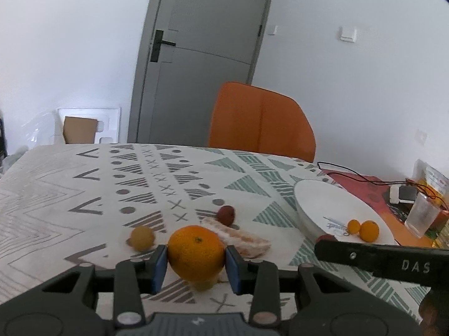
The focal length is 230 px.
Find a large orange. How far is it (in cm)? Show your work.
Location: (195, 251)
Edges: (194, 225), (196, 281)
Span in pixels = sqrt((196 - 194)^2 + (281 - 225)^2) = 56 px
Real span ≈ 3.8 cm
Depth = focal length * real span / span in pixels = 230 * 3.8 / 56 = 15.6 cm
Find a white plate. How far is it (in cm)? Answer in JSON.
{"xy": [325, 207], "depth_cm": 37.4}
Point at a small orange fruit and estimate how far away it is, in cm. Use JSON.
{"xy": [370, 230], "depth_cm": 30.3}
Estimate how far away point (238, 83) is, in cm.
74.7
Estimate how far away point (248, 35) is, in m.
1.423
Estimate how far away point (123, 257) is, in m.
0.215
